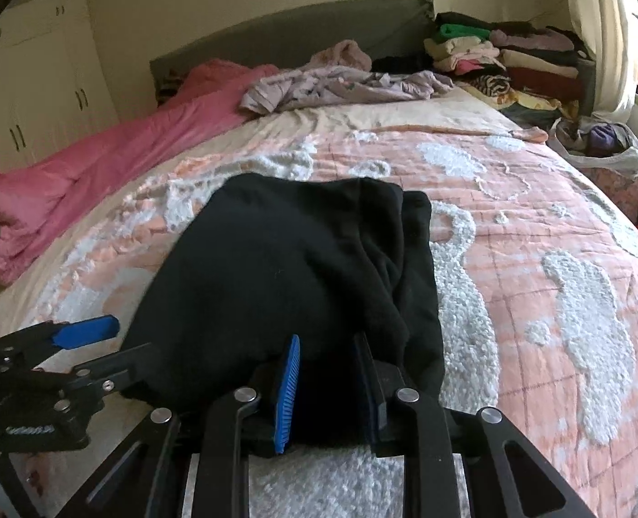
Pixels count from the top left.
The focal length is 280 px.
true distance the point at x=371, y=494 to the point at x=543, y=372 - 12.2 centimeters
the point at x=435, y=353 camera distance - 13.0 centimeters
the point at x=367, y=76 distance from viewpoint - 80.5 centimeters
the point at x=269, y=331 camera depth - 13.3 centimeters
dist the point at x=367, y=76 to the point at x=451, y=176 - 72.1 centimeters
